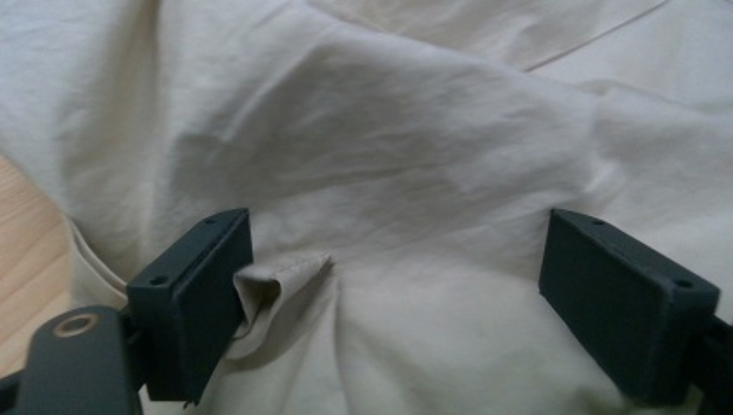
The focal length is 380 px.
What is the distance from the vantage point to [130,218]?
11.2 centimetres

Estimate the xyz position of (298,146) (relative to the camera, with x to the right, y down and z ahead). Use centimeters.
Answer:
(-2.0, -1.8, 10.8)

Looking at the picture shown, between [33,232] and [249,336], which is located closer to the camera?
[249,336]

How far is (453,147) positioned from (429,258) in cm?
3.1

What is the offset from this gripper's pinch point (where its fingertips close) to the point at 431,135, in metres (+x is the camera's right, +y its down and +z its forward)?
(0.008, -0.027, -0.010)

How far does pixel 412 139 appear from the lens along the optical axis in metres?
0.10

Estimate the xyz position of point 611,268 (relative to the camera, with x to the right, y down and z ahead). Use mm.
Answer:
(49, 12, 74)

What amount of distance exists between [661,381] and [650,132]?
0.241ft

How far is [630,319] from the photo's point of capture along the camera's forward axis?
0.07 metres

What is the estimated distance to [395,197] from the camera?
0.351 ft

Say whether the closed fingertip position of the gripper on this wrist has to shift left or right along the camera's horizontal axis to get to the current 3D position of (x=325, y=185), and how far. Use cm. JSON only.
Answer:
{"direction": "left", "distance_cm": 2.2}

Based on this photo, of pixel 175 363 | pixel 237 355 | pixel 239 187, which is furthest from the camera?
pixel 239 187

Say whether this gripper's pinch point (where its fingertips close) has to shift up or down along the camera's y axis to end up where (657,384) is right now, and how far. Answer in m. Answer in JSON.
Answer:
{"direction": "down", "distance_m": 0.024}

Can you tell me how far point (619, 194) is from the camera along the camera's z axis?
4.12 inches

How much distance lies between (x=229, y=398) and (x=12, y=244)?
9.4cm

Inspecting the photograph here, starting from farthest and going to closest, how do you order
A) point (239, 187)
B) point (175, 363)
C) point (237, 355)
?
point (239, 187), point (237, 355), point (175, 363)

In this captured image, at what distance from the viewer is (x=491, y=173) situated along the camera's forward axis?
0.10m

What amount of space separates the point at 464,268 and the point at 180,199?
0.271 feet

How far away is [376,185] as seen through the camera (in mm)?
108

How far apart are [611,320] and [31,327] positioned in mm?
150

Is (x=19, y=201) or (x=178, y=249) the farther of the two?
(x=19, y=201)

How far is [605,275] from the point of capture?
7.6 centimetres

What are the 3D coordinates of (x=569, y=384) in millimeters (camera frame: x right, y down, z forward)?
(44, 38, 80)

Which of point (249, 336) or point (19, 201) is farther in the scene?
point (19, 201)

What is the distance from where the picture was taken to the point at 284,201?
0.370 feet

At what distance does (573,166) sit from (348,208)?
0.06 m

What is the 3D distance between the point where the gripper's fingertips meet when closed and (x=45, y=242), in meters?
0.11
